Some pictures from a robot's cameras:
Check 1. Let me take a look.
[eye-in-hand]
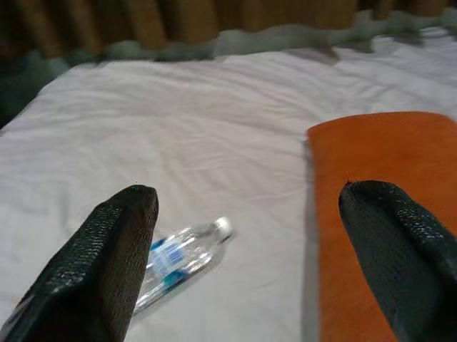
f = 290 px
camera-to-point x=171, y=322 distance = 310 millimetres
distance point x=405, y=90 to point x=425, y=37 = 357 millimetres
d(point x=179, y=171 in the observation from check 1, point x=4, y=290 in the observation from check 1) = 285 millimetres
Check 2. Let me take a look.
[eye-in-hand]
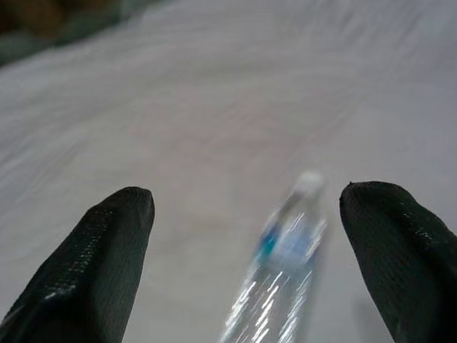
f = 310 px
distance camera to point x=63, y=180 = 443 millimetres
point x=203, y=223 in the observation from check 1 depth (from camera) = 412 millimetres
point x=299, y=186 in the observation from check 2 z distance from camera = 348 millimetres
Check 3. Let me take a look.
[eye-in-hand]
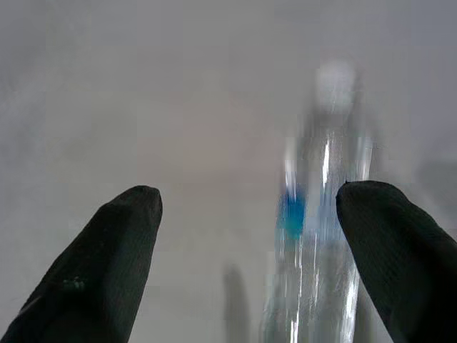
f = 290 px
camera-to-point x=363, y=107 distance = 198 millimetres
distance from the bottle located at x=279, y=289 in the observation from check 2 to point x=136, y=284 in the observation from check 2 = 208 millimetres
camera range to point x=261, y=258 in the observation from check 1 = 364 millimetres
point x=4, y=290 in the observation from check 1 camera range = 352 millimetres
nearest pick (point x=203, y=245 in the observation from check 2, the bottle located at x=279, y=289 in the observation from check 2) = the bottle located at x=279, y=289 in the observation from check 2
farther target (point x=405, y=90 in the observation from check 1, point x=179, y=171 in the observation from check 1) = point x=405, y=90 in the observation from check 1
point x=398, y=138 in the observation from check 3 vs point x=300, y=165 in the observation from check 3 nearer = point x=398, y=138 in the observation from check 3
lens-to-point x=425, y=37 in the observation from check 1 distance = 886 millimetres
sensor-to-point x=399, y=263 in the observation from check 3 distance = 68 millimetres
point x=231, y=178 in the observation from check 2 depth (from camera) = 380 millimetres
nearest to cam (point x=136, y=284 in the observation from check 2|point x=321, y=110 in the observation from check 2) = point x=136, y=284 in the observation from check 2
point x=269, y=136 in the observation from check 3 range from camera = 229 millimetres
